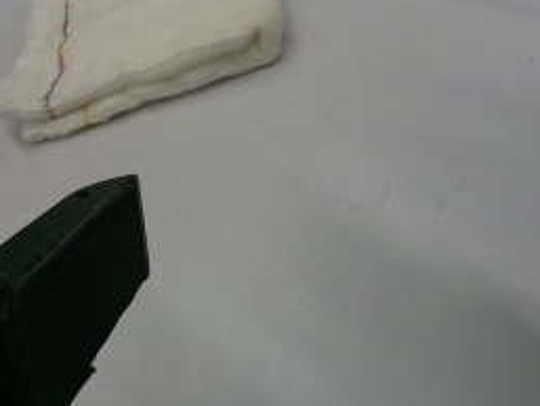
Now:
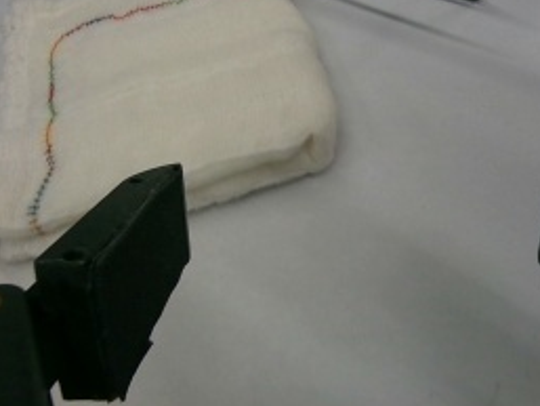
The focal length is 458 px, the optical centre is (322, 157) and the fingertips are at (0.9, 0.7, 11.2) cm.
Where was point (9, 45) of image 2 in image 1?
out of view
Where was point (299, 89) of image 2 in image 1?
out of view
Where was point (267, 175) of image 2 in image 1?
[227, 65]
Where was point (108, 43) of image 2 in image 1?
out of view
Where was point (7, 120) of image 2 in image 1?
[31, 46]
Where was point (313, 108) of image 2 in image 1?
[260, 8]
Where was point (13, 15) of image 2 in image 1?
out of view
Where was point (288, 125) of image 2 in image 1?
[240, 21]
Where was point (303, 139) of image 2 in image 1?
[251, 31]
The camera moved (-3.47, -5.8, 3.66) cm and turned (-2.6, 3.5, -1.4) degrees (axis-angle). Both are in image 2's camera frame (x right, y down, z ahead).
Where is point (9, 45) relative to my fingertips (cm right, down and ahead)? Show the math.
Match in image 1: out of view, so can't triangulate
Depth ~ 21.9 cm
Right of the camera = (x - centre x) * depth / focal length = (9 - 322) * 21.9 / 458 = -15.0 cm
Down from the camera = (y - centre y) * depth / focal length = (45 - 157) * 21.9 / 458 = -5.4 cm
From the fingertips = (right, down, depth) - fingertips = (-15.0, -5.4, 21.9) - (0.9, 0.7, 11.2) = (-15.9, -6.1, 10.7) cm
Between the fingers? no
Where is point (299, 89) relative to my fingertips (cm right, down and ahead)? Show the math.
Match in image 1: out of view, so can't triangulate
Depth ~ 16.7 cm
Right of the camera = (x - centre x) * depth / focal length = (299 - 322) * 16.7 / 458 = -0.8 cm
Down from the camera = (y - centre y) * depth / focal length = (89 - 157) * 16.7 / 458 = -2.5 cm
From the fingertips = (right, down, depth) - fingertips = (-0.8, -2.5, 16.7) - (0.9, 0.7, 11.2) = (-1.7, -3.2, 5.5) cm
Between the fingers? no
